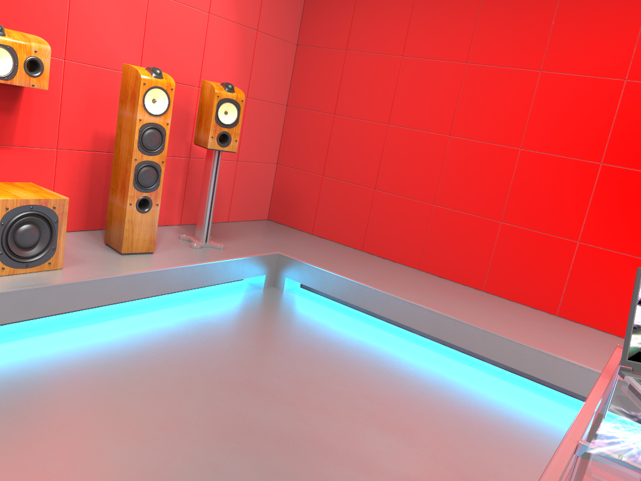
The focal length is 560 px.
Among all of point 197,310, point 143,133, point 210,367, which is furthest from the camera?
point 197,310

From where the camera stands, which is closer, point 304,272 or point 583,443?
point 583,443

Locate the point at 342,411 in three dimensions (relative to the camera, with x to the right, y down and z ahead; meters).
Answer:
(0.09, 0.74, 2.40)

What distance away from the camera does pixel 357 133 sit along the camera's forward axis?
14.3 ft

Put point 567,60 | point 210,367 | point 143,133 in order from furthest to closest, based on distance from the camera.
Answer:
point 567,60 > point 143,133 > point 210,367

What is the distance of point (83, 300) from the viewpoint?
106 inches

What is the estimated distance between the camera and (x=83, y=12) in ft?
10.2

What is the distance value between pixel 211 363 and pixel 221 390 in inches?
9.9

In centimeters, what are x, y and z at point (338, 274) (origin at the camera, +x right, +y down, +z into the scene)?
(12, 22, 359)

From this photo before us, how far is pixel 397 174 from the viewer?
4.18 meters

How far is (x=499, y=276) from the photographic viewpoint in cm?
379

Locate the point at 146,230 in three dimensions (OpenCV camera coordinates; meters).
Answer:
(-1.00, -0.06, 3.20)

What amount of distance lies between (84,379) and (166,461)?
63 centimetres

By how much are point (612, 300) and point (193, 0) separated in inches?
129

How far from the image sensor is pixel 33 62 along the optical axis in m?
2.78

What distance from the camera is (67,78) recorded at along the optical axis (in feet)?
10.3

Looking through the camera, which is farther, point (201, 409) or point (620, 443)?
point (201, 409)

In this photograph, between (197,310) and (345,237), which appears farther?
(345,237)

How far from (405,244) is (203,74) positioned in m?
1.92

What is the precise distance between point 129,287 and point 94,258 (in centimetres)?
29

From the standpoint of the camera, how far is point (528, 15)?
140 inches

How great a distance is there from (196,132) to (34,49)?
3.53 ft

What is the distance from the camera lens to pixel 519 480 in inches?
84.4
